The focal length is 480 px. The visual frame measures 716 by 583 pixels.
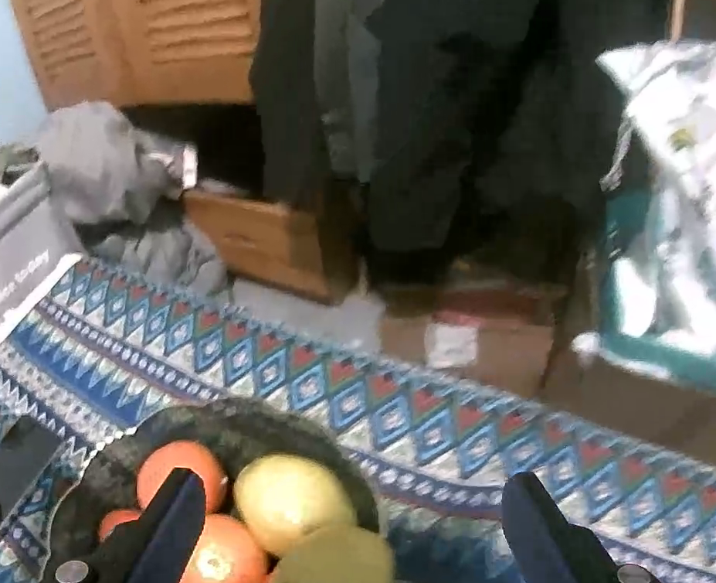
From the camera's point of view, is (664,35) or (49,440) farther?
(664,35)

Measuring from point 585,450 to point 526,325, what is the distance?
40.5 centimetres

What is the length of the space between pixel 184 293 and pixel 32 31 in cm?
89.6

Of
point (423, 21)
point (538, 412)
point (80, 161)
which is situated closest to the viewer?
point (538, 412)

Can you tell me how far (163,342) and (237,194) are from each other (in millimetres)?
563

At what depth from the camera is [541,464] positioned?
11.30 inches

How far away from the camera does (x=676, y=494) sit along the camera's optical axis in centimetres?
26.5

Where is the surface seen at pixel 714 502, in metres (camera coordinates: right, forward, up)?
(0.266, 0.254, -0.144)

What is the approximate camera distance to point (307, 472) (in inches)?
10.24

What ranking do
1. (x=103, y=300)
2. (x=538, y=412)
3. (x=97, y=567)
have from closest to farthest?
(x=97, y=567) < (x=538, y=412) < (x=103, y=300)

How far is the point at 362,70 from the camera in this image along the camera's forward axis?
487 mm

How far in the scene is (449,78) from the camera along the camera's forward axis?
0.434 m

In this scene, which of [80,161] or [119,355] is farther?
[80,161]

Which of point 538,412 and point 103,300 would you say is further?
point 103,300

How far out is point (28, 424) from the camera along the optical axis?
14.53 inches

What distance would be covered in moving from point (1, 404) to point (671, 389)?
0.714 metres

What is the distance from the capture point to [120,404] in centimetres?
38.9

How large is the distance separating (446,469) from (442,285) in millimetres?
501

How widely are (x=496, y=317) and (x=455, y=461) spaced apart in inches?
16.95

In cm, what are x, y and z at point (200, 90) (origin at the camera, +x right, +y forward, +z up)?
(-26.1, 72.7, 34.5)

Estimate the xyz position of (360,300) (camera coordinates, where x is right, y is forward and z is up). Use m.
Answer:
(0.004, 0.959, -0.018)

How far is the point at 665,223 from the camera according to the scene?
43.0cm

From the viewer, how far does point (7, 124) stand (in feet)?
2.838
